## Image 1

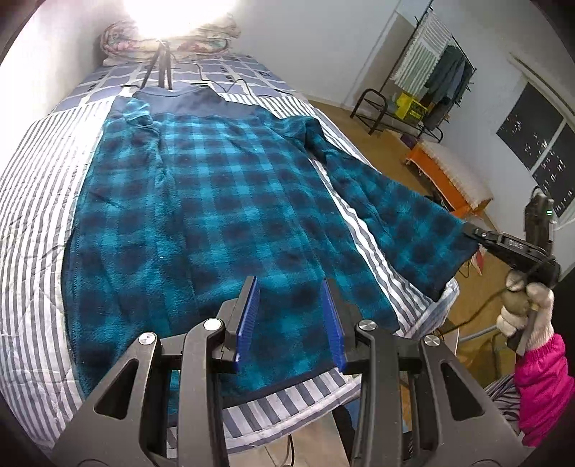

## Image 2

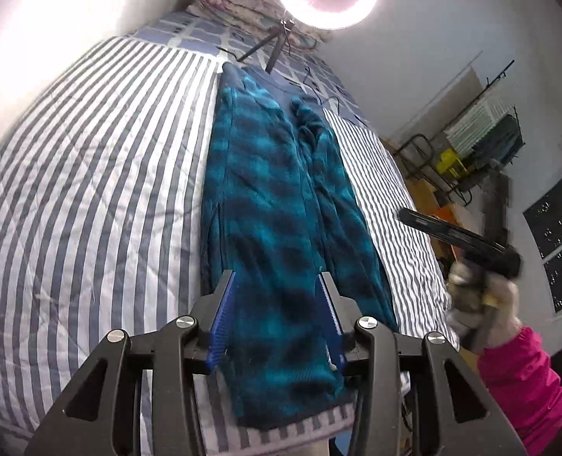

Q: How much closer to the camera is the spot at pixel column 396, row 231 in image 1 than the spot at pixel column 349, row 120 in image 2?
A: 431 millimetres.
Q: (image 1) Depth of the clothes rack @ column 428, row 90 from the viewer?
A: ~1852 millimetres.
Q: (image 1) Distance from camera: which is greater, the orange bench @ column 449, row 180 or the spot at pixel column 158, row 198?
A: The orange bench @ column 449, row 180.
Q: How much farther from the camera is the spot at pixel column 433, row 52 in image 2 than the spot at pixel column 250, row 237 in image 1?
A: 1119 millimetres.
